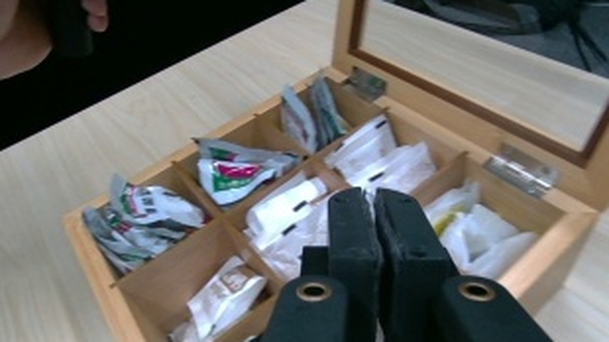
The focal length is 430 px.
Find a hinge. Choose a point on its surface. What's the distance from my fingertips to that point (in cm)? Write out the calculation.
Where the fingertips would meet: at (365, 219), depth ≈ 11.2 cm
Hinge: at (513, 164), depth ≈ 25.2 cm
Ahead = object depth − fingertip depth = 25.2 − 11.2 = 14.0 cm
Right of the fingertips ≈ 9.9 cm
Down from the fingertips ≈ -2.4 cm
Distance = √(ahead² + right² + down²) = √(14.0² + 9.9² + (-2.4)²) = 17.3 cm
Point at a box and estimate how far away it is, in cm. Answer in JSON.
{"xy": [551, 175], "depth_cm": 23.9}
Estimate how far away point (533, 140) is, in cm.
24.3
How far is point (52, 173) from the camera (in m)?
0.432
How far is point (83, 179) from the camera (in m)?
0.418
